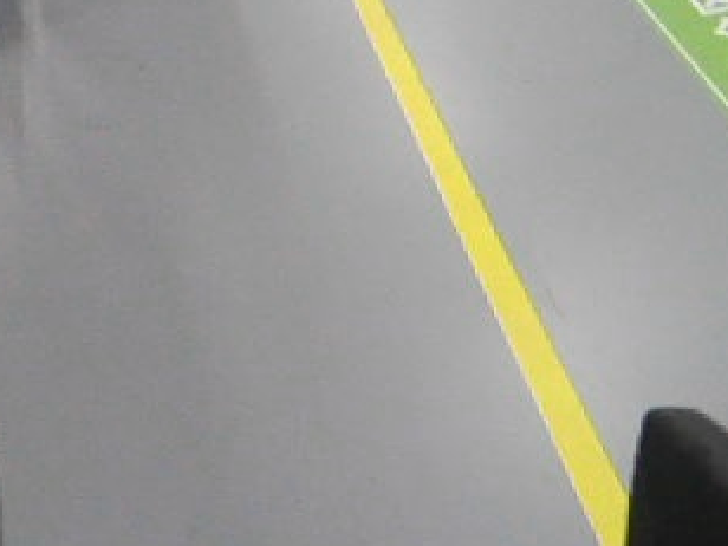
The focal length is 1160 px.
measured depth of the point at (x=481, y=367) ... 1.52 m
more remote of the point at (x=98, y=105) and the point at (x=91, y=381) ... The point at (x=98, y=105)
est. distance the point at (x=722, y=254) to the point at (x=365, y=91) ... 0.67 m
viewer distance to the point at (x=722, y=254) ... 1.64 m
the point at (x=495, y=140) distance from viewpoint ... 1.87 m
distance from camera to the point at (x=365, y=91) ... 2.00 m
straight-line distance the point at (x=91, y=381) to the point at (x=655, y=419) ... 1.49 m
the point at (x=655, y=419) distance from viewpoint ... 0.12 m
